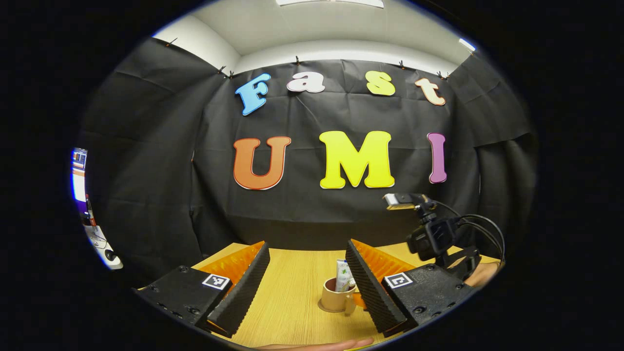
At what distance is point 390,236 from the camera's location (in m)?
0.626

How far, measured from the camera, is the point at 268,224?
649 millimetres

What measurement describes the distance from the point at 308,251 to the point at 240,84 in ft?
3.809

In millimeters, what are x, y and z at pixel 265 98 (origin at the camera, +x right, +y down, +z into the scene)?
(-246, -504, 734)

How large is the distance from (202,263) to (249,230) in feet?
0.983

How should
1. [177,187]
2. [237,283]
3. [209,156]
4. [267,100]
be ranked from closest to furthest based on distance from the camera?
[237,283] → [177,187] → [209,156] → [267,100]

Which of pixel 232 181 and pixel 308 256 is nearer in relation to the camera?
pixel 308 256

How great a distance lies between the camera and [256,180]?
67.3 cm

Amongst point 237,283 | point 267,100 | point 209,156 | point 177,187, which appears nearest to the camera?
point 237,283

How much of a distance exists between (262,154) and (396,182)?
640 mm

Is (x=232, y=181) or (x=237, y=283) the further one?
(x=232, y=181)

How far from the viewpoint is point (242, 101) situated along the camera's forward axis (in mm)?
744

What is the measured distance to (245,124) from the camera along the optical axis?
2.361 ft

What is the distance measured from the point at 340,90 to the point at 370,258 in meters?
0.874

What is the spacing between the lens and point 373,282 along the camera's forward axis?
0.067 meters

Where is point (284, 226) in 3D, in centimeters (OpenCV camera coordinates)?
(-11.1, 23.7, 64.7)

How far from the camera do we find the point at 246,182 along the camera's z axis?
0.671 m

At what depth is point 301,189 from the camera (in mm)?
665

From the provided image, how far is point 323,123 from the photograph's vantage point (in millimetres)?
697

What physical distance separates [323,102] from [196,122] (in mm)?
687

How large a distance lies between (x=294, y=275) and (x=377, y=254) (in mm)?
449

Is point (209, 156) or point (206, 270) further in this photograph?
point (209, 156)

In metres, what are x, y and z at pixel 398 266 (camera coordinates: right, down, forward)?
(0.063, 0.071, 0.081)
